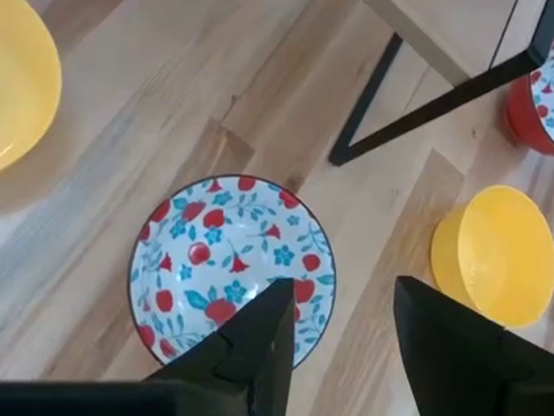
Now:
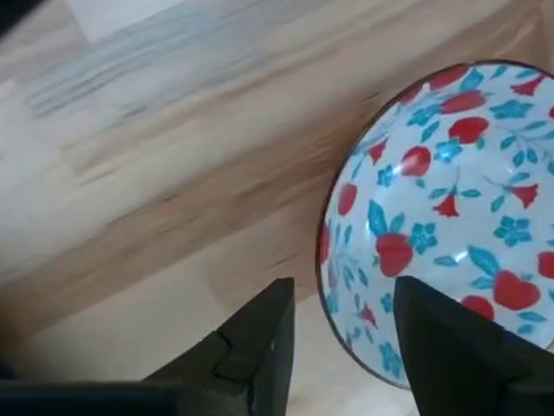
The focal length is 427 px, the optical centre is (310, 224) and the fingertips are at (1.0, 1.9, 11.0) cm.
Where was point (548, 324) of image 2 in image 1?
[324, 298]
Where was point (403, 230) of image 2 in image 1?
[219, 295]
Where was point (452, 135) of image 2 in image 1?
[208, 226]
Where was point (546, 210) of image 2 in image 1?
[288, 234]
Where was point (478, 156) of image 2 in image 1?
[234, 227]
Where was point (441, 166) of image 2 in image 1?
[217, 245]
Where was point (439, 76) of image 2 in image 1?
[155, 214]
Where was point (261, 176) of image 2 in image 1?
[107, 321]
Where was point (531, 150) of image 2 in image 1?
[255, 209]
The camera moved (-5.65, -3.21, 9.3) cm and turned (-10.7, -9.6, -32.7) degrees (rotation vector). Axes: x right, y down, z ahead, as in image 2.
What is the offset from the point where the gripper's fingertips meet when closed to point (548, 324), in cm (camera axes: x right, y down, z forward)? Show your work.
Same point in image 1: (324, 298)
Lens distortion: small
With the camera's turn undone = (324, 298) rotated by (10.7, 9.6, 32.7) degrees = (372, 238)
Parallax in x = 372 − 548 = -176 px
Pixels from centre = 372 − 310 = 62 px
Depth = (focal length × move right − pixels from centre × move ahead) / parallax = (427 × (-5.65) − 62 × 9.3) / (-176) = (-2412.55 − 576.6) / (-176) = -2989.15 / (-176) = 17.0 cm
Right of the camera = (x − centre x) × depth / focal length = (548 − 310) × 17.0 / 427 = 9.5 cm
Down from the camera = (y − centre y) × depth / focal length = (324 − 224) × 17.0 / 427 = 4.0 cm
From the fingertips = (right, down, depth) − fingertips = (9.5, 4.0, 17.0) − (1.0, 1.9, 11.0) = (8.5, 2.1, 6.0) cm
Is that point where the fingertips would close? no
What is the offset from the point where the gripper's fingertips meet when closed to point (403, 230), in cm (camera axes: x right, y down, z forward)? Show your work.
Same point in image 1: (219, 295)
Lens distortion: small
With the camera's turn undone = (219, 295) rotated by (10.7, 9.6, 32.7) degrees = (287, 179)
Parallax in x = 287 − 403 = -116 px
Pixels from centre = 287 − 310 = -23 px
Depth = (focal length × move right − pixels from centre × move ahead) / parallax = (427 × (-5.65) − (-23) × 9.3) / (-116) = (-2412.55 − (-213.9)) / (-116) = -2198.65 / (-116) = 19.0 cm
Right of the camera = (x − centre x) × depth / focal length = (403 − 310) × 19.0 / 427 = 4.1 cm
Down from the camera = (y − centre y) × depth / focal length = (230 − 224) × 19.0 / 427 = 0.3 cm
From the fingertips = (right, down, depth) − fingertips = (4.1, 0.3, 19.0) − (1.0, 1.9, 11.0) = (3.1, -1.6, 8.0) cm
Is that point where the fingertips would close? no
